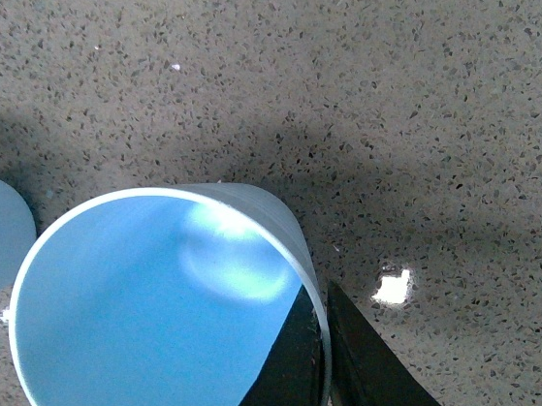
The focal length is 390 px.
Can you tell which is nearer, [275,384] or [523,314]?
[275,384]

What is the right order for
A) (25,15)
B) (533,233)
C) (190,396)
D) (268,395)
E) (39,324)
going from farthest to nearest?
(25,15) > (533,233) > (190,396) > (39,324) > (268,395)

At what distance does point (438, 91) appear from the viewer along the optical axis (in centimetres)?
15.6

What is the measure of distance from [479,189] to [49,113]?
7.64 inches

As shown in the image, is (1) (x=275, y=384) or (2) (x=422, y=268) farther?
(2) (x=422, y=268)

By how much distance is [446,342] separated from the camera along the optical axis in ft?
0.537

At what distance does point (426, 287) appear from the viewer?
0.163 metres

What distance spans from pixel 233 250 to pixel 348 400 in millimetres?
102

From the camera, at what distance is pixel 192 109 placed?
0.562ft

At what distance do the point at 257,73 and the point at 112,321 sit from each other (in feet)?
0.368

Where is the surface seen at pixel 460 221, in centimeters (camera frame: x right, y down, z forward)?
(7.9, 0.8, 15.9)

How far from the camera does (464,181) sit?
15.8 centimetres

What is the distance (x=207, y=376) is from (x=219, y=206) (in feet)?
0.257

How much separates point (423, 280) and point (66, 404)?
0.135 metres

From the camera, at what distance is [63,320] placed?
0.105 m

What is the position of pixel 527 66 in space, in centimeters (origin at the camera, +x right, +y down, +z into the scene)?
(10.3, -5.5, 15.1)

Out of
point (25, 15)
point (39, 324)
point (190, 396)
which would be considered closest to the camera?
point (39, 324)

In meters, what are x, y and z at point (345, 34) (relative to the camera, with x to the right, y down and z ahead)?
(0.031, -0.070, 0.160)

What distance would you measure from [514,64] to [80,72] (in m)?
0.186

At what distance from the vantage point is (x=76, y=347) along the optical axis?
10.7cm

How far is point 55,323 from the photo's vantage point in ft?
0.335

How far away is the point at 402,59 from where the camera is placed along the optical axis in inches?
6.20

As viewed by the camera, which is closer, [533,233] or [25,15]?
[533,233]
